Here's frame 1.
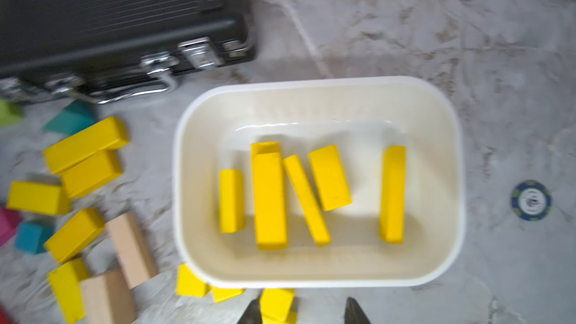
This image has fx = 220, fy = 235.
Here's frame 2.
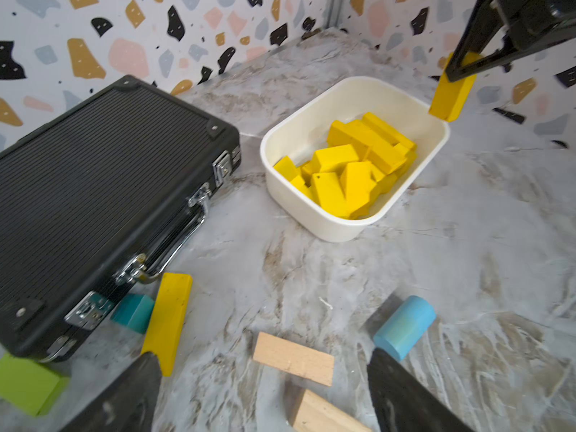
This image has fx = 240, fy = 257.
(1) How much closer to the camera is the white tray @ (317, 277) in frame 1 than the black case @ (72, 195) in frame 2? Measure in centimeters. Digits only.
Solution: 6.3
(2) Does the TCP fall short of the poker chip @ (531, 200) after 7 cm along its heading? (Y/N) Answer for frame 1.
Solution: Y
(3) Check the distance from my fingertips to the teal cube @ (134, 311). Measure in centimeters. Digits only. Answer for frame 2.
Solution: 17.4
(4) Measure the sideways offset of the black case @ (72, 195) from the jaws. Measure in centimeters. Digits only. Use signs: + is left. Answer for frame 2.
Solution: +19.8
